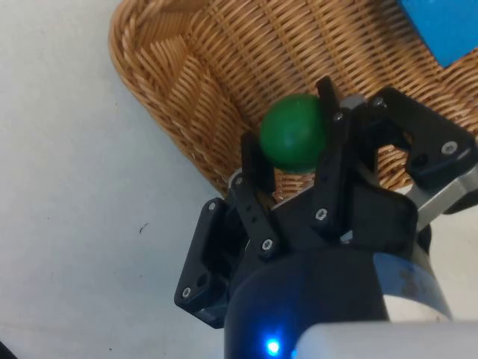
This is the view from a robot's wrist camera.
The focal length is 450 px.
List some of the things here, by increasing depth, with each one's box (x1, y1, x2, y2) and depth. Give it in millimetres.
blue object: [399, 0, 478, 67], 227 mm
brown wicker basket: [109, 0, 478, 191], 307 mm

